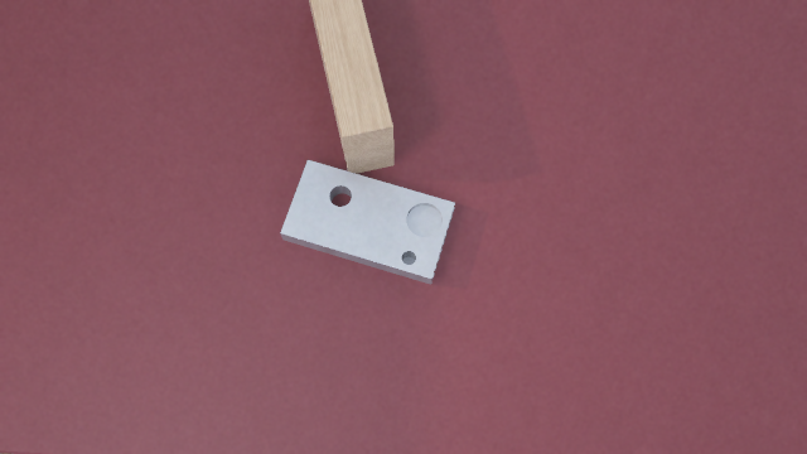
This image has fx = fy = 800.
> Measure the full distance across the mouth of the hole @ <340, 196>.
0.024 m
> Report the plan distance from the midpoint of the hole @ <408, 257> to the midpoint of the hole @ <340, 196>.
0.100 m
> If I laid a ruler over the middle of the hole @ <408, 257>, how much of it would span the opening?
0.015 m
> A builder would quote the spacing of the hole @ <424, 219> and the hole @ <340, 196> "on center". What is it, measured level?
0.093 m
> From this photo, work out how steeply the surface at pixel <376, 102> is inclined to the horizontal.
0 deg
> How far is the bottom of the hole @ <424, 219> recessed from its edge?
0.008 m
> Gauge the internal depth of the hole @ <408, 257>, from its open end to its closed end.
0.023 m
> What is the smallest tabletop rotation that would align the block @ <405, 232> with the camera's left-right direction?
17 deg
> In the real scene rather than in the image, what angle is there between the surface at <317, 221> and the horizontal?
0 deg
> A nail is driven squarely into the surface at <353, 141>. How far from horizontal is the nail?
1 deg
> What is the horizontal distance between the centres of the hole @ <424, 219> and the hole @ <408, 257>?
0.045 m
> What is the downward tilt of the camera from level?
73 deg
